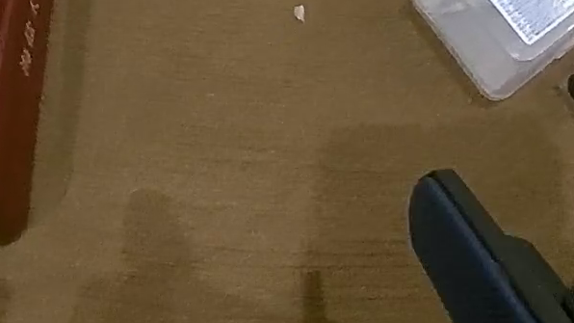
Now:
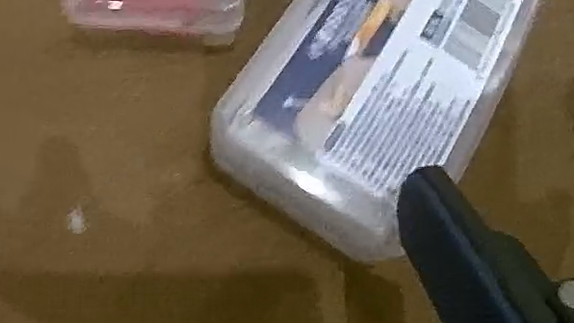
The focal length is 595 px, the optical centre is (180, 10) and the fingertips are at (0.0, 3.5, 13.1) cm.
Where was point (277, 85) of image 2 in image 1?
out of view
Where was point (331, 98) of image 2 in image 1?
out of view
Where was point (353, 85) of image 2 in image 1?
out of view
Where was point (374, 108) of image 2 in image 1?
out of view
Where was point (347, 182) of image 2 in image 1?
[496, 11]
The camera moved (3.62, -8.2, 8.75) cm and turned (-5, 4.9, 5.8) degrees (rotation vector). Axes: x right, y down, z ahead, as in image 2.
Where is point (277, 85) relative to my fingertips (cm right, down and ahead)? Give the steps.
Match in image 1: out of view, so can't triangulate
Estimated depth ≈ 14.5 cm
Right of the camera = (x - centre x) × depth / focal length = (277 - 180) × 14.5 / 595 = 2.4 cm
Down from the camera = (y - centre y) × depth / focal length = (85 - 10) × 14.5 / 595 = 1.8 cm
Offset = (right, down, depth) - fingertips = (2.4, 1.8, 14.5) - (0.0, 3.5, 13.1) = (2.4, -1.7, 1.4) cm
Between the fingers? no
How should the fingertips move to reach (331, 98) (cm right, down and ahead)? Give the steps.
Match in image 1: out of view, so can't triangulate
Estimated depth ≈ 14.2 cm
Right of the camera = (x - centre x) × depth / focal length = (331 - 180) × 14.2 / 595 = 3.6 cm
Down from the camera = (y - centre y) × depth / focal length = (98 - 10) × 14.2 / 595 = 2.1 cm
Offset = (right, down, depth) - fingertips = (3.6, 2.1, 14.2) - (0.0, 3.5, 13.1) = (3.6, -1.4, 1.1) cm
Between the fingers? maybe
